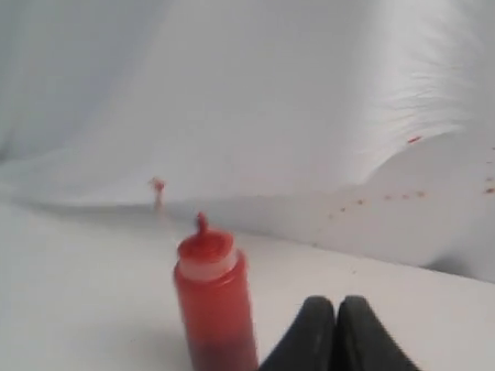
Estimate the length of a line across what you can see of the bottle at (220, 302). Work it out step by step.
Physical size: about 6.9 cm
Opposite edges: (180, 307), (250, 299)
Apparent size = sqrt((250 - 180)^2 + (307 - 299)^2) = 70 px
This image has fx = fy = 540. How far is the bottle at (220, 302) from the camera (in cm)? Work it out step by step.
Depth = focal length * physical size / apparent size = 540 * 6.9 / 70 = 53.2 cm
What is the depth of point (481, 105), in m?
0.553
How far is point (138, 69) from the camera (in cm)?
68.1
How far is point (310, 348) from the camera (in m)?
0.091
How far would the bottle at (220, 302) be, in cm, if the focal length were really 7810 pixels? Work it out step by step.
Depth = focal length * physical size / apparent size = 7810 * 6.9 / 70 = 769.8 cm
